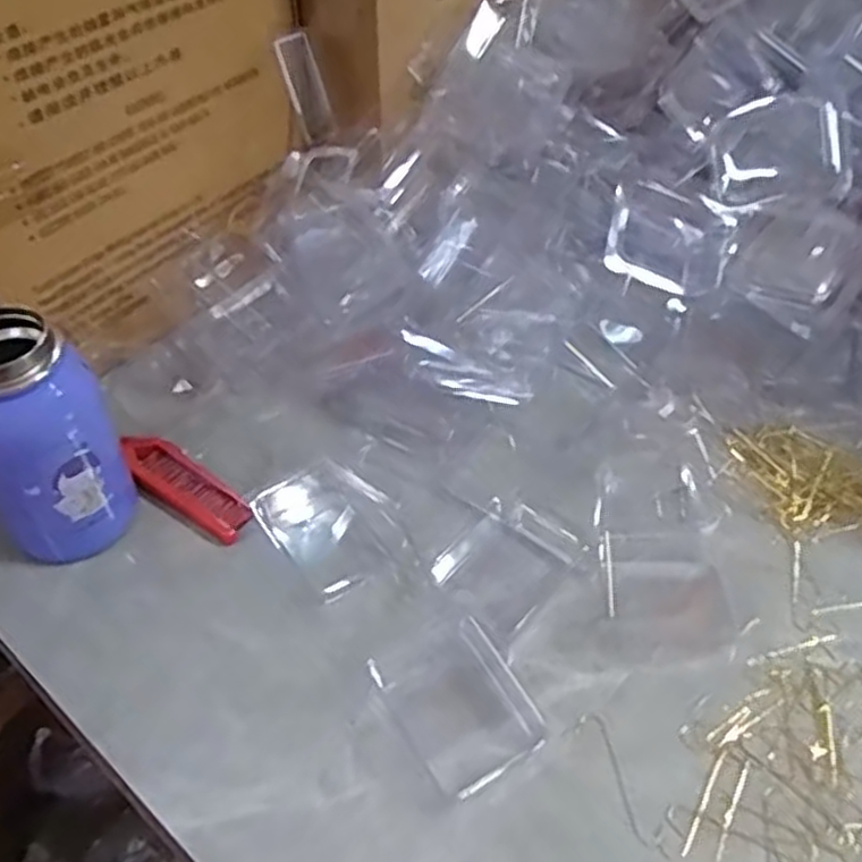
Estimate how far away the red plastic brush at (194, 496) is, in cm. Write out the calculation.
Edge pixels: (120, 439), (242, 529)
Actual size across the view ≈ 9.3 cm
Size in pixels = √((242 − 120)² + (529 − 439)²) = 152 px
Focal length ≈ 830 px
Distance = focal length × actual size ÷ size in pixels = 830 × 9.3 ÷ 152 = 50.8 cm
